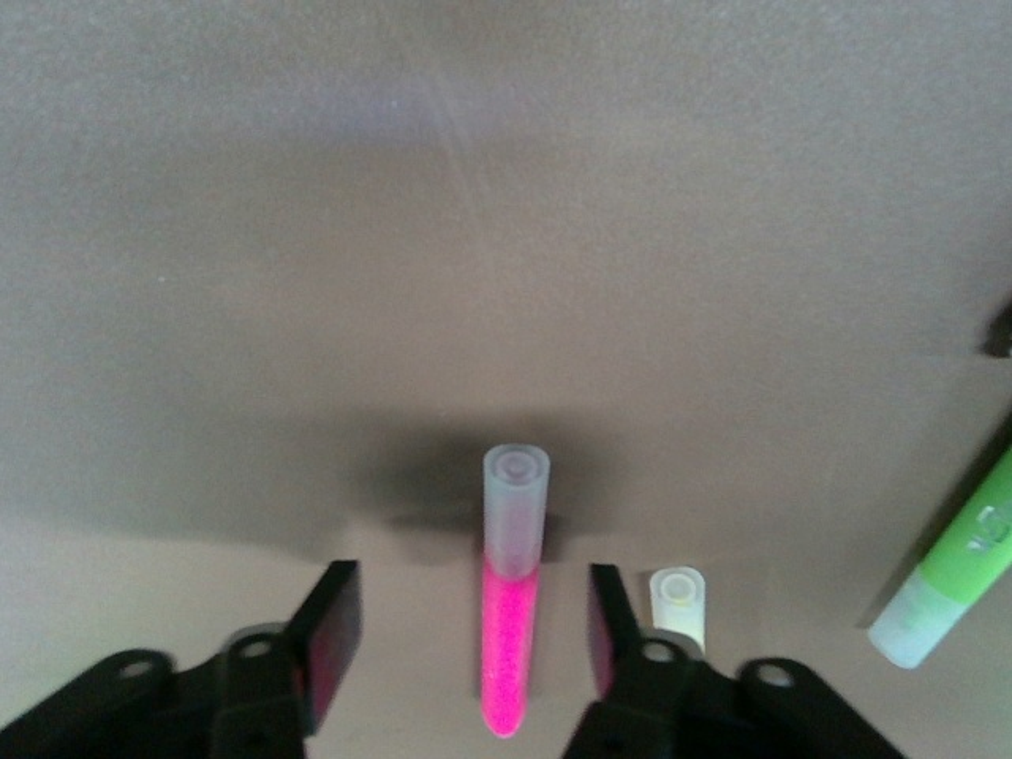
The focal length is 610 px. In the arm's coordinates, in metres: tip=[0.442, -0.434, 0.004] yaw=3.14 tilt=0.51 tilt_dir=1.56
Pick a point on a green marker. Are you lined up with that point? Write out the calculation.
Green marker: pixel (971, 554)
Where the gripper would land: (474, 567)
Offset right in the picture ≈ 0.134 m
Offset up in the picture ≈ 0.014 m
Picture right, in the arm's axes = (cos(yaw), sin(yaw)) = (cos(3.14), sin(3.14)) = (-1.000, 0.002)
Picture up, in the arm's axes = (-sin(yaw), cos(yaw)) = (-0.002, -1.000)
Move = offset right * picture right + offset up * picture up = 0.134 * (-1.000, 0.002) + 0.014 * (-0.002, -1.000) = (-0.134, -0.014) m
New position = tip + move = (0.442, -0.434) + (-0.134, -0.014) = (0.308, -0.448) m
Length of the move = sqrt((-0.134)^2 + (-0.014)^2) = 0.135 m
Lined up (within 0.02 m)? 0.135 >= 0.02, so no
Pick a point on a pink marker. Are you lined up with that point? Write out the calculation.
Pink marker: pixel (514, 467)
Where the gripper would land: (474, 567)
Offset right in the picture ≈ 0.012 m
Offset up in the picture ≈ 0.046 m
Picture right, in the arm's axes = (cos(yaw), sin(yaw)) = (cos(3.14), sin(3.14)) = (-1.000, 0.002)
Picture up, in the arm's axes = (-sin(yaw), cos(yaw)) = (-0.002, -1.000)
Move = offset right * picture right + offset up * picture up = 0.012 * (-1.000, 0.002) + 0.046 * (-0.002, -1.000) = (-0.012, -0.046) m
New position = tip + move = (0.442, -0.434) + (-0.012, -0.046) = (0.430, -0.480) m
Length of the move = sqrt((-0.012)^2 + (-0.046)^2) = 0.048 m
Lined up (within 0.02 m)? 0.048 >= 0.02, so no
